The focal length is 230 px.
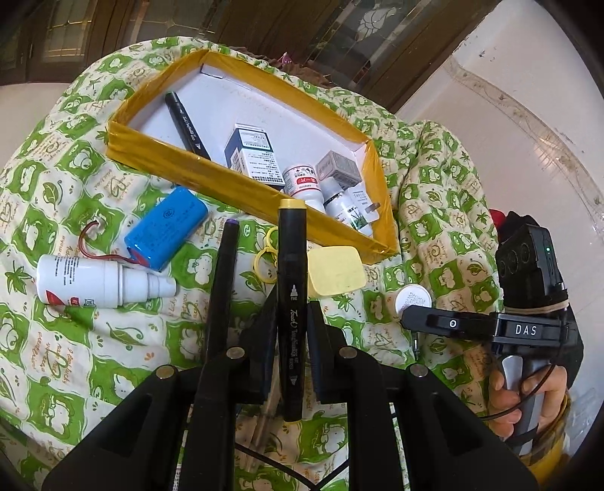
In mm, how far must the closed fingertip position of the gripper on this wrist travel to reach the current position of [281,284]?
22

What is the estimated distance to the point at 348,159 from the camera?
28.1cm

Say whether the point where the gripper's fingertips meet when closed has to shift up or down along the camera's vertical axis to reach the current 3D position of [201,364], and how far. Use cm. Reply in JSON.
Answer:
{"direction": "down", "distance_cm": 4.0}

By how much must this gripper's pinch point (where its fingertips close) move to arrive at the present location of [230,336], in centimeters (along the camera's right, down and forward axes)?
(-4.2, 2.7, 2.1)

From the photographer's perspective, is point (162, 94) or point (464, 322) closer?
point (464, 322)

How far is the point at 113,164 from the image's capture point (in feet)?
0.478

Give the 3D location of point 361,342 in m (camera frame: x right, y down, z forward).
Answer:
(0.067, 0.089, 0.200)

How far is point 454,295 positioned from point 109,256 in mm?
326

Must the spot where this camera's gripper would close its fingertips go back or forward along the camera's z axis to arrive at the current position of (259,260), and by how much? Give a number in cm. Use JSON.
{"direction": "forward", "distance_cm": 6.0}

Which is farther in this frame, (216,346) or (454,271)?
(454,271)

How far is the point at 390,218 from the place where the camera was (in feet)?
0.886

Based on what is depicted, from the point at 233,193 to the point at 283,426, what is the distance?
18.1 centimetres

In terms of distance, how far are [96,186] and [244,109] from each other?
0.696 feet

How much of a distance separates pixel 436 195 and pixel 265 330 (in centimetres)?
33.1

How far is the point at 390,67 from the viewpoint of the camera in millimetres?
802

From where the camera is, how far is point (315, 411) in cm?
14.1

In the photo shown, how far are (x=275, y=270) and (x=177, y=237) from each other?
85 mm

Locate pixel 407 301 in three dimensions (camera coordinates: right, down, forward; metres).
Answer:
(0.090, 0.041, 0.159)

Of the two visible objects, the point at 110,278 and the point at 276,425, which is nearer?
the point at 110,278

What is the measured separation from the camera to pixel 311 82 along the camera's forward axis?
0.509 m

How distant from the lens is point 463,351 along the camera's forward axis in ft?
0.591

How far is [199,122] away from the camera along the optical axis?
215mm

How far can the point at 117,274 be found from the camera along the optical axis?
108 mm

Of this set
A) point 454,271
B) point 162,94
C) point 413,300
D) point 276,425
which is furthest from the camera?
point 454,271

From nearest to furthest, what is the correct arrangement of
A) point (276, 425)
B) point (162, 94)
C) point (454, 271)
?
1. point (276, 425)
2. point (162, 94)
3. point (454, 271)

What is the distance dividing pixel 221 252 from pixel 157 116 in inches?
6.65

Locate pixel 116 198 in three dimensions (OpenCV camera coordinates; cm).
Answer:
(-13.3, -3.8, 13.8)
